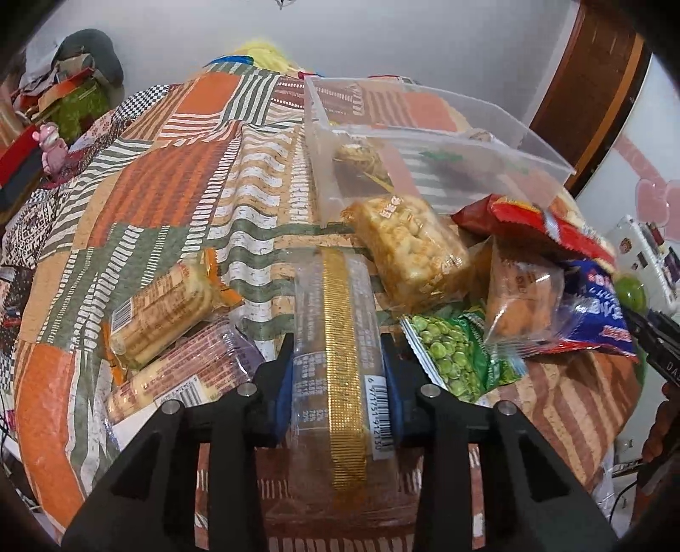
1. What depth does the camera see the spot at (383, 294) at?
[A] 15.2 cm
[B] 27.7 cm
[A] 15.2 cm
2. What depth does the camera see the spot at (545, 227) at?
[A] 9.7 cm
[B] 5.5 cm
[A] 9.7 cm
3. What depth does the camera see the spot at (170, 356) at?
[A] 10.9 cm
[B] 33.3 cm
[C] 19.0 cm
[A] 10.9 cm
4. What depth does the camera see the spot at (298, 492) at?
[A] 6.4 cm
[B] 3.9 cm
[A] 6.4 cm
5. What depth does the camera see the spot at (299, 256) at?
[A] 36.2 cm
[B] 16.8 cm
[B] 16.8 cm
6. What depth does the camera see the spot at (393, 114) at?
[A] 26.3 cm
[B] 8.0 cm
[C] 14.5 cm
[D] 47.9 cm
[A] 26.3 cm
